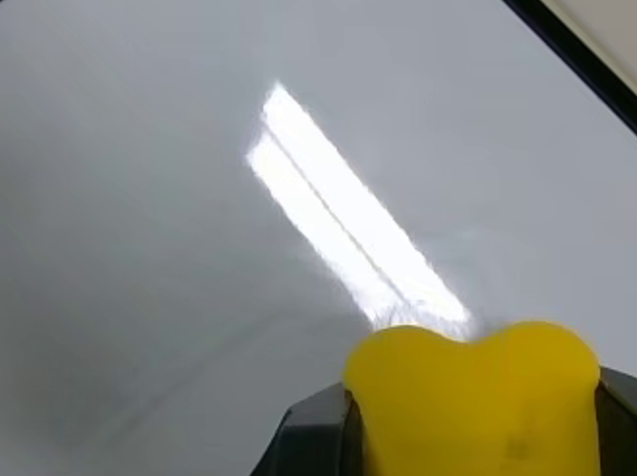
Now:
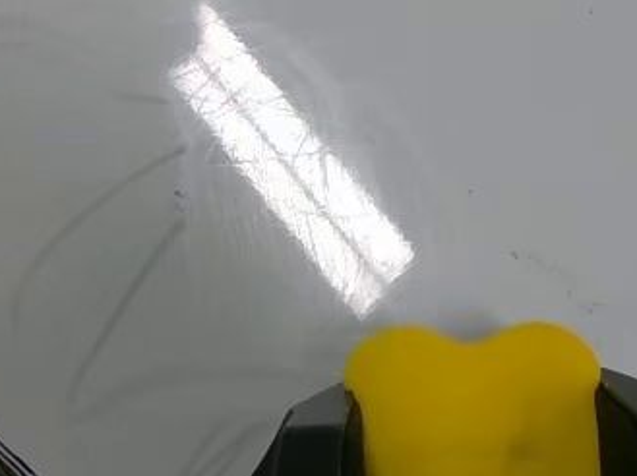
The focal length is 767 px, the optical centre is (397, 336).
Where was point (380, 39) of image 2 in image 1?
hidden
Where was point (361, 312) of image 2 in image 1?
out of view
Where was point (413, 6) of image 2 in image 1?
hidden
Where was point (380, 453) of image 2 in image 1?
moved
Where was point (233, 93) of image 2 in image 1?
hidden
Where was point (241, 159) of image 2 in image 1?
out of view
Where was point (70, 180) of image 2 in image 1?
out of view
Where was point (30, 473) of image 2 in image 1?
out of view
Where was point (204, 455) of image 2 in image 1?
out of view
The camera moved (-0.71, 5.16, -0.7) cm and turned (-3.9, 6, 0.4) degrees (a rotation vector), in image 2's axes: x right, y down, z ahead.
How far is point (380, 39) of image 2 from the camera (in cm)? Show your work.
Same point in image 1: hidden, so can't triangulate
Estimated depth ≈ 12.6 cm
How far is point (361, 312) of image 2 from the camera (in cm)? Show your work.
Same point in image 1: out of view, so can't triangulate
Estimated depth ≈ 11.8 cm
